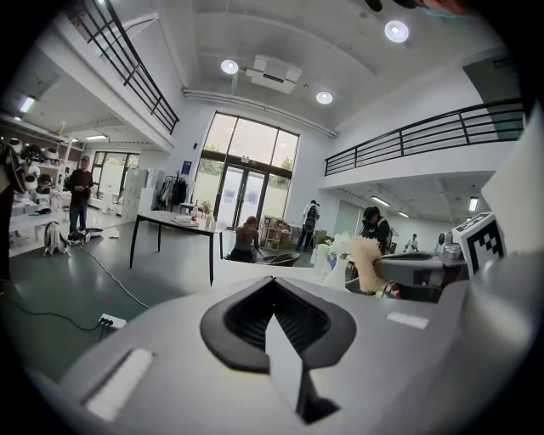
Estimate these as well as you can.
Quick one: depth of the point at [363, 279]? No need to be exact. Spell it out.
Seventeen centimetres.
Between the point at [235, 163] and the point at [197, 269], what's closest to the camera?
The point at [197, 269].
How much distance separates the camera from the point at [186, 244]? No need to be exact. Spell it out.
Two hundred fifty-two centimetres.
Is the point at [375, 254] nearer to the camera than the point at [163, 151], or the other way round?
The point at [375, 254].
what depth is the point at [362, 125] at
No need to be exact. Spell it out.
Three hundred twenty-nine centimetres.
